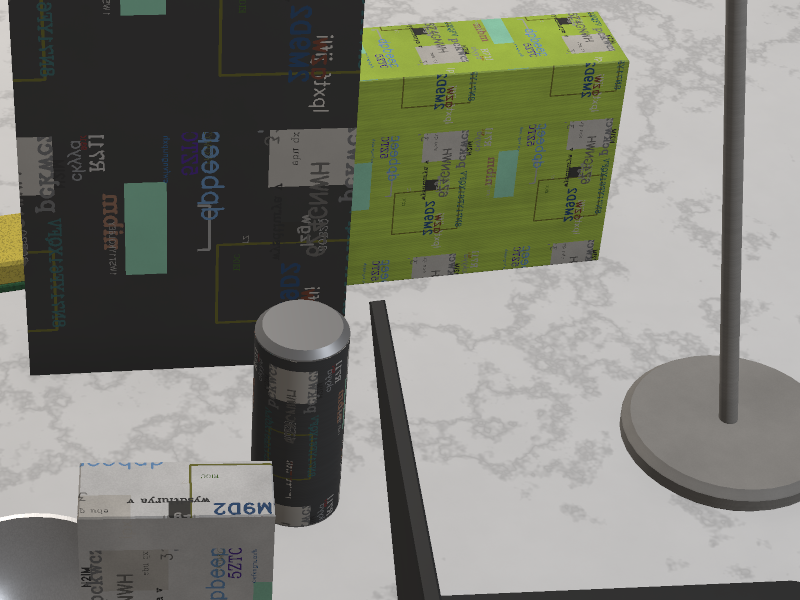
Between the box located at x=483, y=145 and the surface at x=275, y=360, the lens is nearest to the surface at x=275, y=360.
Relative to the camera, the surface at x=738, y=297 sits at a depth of 1.2m.
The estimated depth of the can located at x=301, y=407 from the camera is 1.1m.
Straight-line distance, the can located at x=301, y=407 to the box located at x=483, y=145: 0.3m.
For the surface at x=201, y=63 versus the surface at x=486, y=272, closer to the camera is the surface at x=201, y=63.
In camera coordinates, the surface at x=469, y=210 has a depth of 1.4m.
